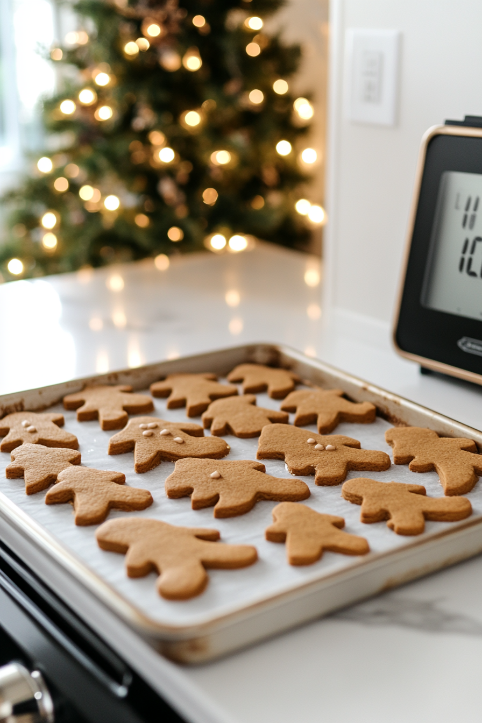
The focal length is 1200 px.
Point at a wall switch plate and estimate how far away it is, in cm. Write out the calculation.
Location: (372, 75)
Opposite edges: (371, 30), (372, 123)
Span in pixels = sqrt((372 - 371)^2 + (123 - 30)^2) = 93 px
Physical span ≈ 10.1 cm
Distance = focal length * physical span / span in pixels = 1200 * 10.1 / 93 = 130.3 cm
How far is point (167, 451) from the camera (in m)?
1.03
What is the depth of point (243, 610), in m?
0.82
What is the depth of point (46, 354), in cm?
130.7
